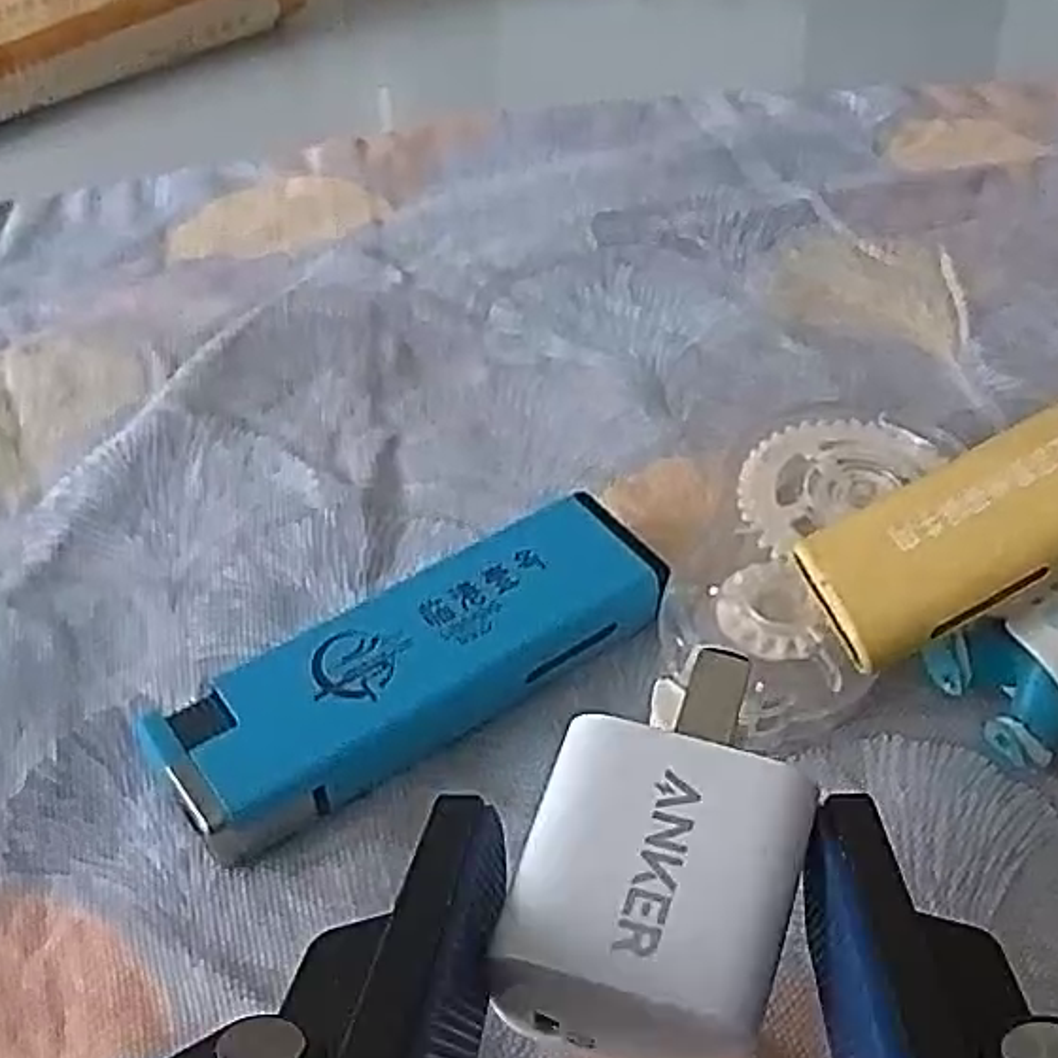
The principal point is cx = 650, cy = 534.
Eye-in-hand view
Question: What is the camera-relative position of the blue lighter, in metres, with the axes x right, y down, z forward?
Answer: (-0.031, 0.019, 0.161)

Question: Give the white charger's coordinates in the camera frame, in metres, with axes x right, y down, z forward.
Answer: (0.002, 0.031, 0.108)

